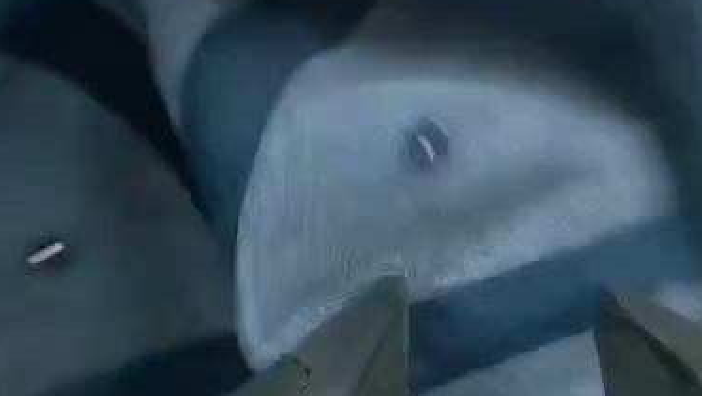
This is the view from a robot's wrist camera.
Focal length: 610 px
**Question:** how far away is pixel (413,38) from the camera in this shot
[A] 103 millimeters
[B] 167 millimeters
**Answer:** A

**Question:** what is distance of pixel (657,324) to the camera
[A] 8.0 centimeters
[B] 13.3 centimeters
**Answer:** A

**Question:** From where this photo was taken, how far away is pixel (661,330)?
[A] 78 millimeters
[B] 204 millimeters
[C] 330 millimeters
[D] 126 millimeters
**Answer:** A

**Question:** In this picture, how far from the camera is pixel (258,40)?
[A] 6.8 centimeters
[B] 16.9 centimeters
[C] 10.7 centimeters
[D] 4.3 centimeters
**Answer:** C

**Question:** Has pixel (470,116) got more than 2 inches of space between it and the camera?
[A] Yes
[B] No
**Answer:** A

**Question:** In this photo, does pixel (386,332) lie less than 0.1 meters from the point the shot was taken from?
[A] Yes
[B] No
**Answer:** A

